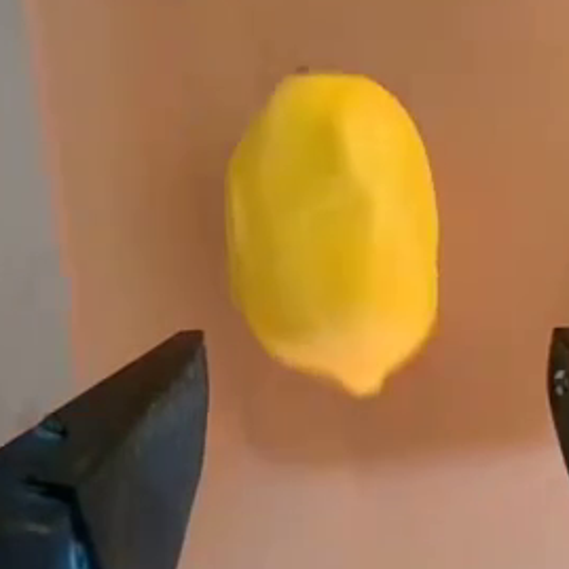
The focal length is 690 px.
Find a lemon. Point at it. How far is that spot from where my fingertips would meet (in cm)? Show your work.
Where the fingertips would meet: at (374, 367), depth: about 10.9 cm
Lemon: at (331, 195), depth: about 13.5 cm
Forward = object depth - fingertip depth = 13.5 - 10.9 = 2.6 cm
Right of the fingertips: about -0.6 cm
Down from the fingertips: about -2.9 cm
Total distance = sqrt(forward^2 + right^2 + down^2) = sqrt(2.6^2 + (-0.6)^2 + (-2.9)^2) = 3.9 cm
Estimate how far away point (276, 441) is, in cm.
18.7
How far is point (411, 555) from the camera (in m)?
0.18
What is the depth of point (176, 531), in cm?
9.0
